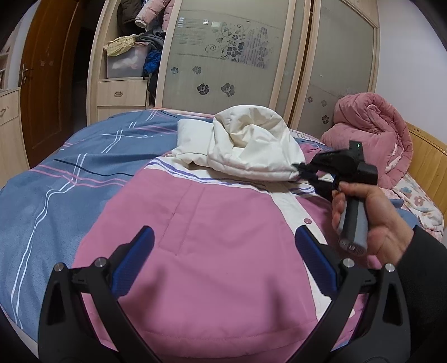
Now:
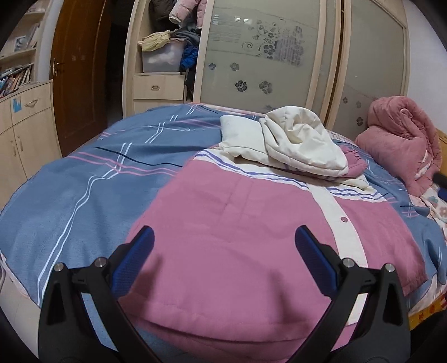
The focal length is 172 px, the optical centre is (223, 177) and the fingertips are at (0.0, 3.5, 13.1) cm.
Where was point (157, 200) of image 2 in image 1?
[104, 212]
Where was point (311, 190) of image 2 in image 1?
[270, 193]
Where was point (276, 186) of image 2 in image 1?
[232, 191]
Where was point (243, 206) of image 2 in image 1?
[191, 215]
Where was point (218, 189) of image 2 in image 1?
[167, 198]
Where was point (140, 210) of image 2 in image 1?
[90, 224]
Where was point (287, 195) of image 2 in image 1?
[244, 200]
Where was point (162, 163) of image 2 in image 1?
[116, 173]
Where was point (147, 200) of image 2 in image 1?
[97, 213]
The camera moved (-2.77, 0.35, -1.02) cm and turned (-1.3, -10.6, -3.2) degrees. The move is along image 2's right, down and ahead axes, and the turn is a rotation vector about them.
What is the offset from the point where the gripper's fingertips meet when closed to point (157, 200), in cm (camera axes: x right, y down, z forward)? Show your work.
Match in image 1: (104, 212)
Lens distortion: too large to triangulate
Estimated depth ~ 18.9 cm
Right of the camera ~ -7.8 cm
Down from the camera ~ 2.6 cm
Offset = (right, down, depth) - fingertips = (-7.8, 2.6, 18.9) - (0.0, 3.5, 13.1) = (-7.8, -0.9, 5.8) cm
Between the fingers? no
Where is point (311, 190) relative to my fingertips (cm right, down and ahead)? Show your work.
Match in image 1: (270, 193)
Lens distortion: small
Corrected for the turn = (270, 193) rotated by (1.3, 10.6, 3.2) degrees = (305, 194)
Shift in x = 305 - 311 = -6 px, too small to triangulate
Estimated depth ~ 31.7 cm
Right of the camera ~ 17.7 cm
Down from the camera ~ 2.7 cm
Offset = (right, down, depth) - fingertips = (17.7, 2.7, 31.7) - (0.0, 3.5, 13.1) = (17.7, -0.8, 18.6) cm
Between the fingers? no
